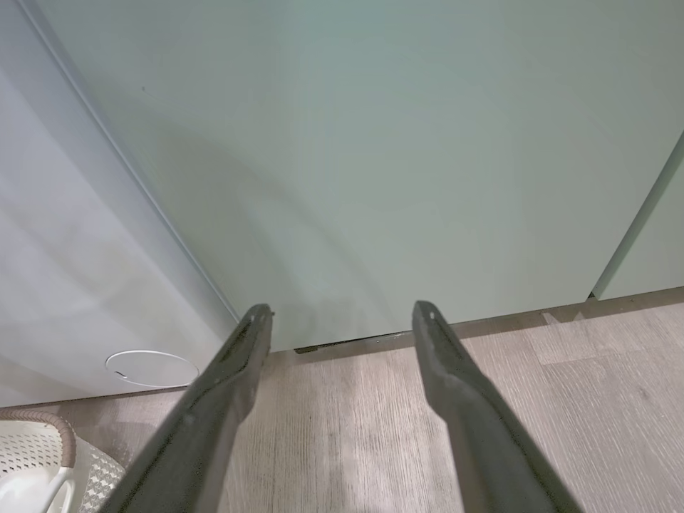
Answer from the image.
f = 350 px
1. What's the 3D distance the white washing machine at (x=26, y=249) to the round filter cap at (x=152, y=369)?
around 23.5cm
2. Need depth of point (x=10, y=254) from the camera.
around 27.6cm
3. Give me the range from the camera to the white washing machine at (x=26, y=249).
around 27.4cm
